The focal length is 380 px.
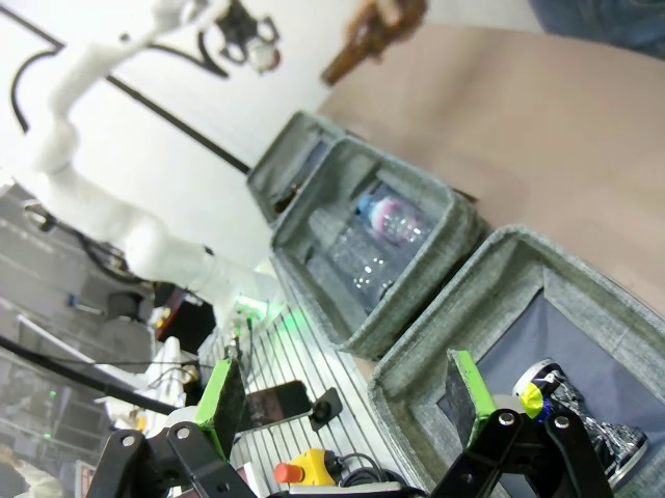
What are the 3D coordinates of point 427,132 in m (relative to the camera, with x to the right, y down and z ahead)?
(0.160, -0.211, 0.606)

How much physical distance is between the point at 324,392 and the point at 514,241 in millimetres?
509

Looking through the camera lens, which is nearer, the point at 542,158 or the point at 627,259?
the point at 627,259

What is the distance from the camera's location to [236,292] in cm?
94.5

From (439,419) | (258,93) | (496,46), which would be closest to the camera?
(439,419)

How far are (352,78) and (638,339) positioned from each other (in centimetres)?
90.6

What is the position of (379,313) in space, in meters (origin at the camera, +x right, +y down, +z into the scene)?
(0.049, 0.060, 0.390)

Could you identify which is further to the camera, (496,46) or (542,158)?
(496,46)

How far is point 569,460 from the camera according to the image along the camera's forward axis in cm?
7.0

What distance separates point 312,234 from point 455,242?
0.998ft

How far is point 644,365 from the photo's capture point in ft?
0.760

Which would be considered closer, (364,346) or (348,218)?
(364,346)

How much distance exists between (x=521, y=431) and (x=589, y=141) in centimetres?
42.7

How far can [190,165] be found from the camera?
1.356 m

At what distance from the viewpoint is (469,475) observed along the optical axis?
2.90 inches

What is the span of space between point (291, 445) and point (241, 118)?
43.73 inches

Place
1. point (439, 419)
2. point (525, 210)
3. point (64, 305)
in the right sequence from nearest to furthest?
point (439, 419) → point (525, 210) → point (64, 305)

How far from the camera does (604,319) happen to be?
27.9 centimetres

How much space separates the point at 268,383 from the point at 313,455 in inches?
11.35

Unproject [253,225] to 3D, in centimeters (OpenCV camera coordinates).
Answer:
(-33.7, -12.9, 156.7)

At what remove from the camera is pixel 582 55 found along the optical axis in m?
0.416

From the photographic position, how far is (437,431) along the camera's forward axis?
1.161 feet

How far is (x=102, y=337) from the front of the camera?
133.29 inches
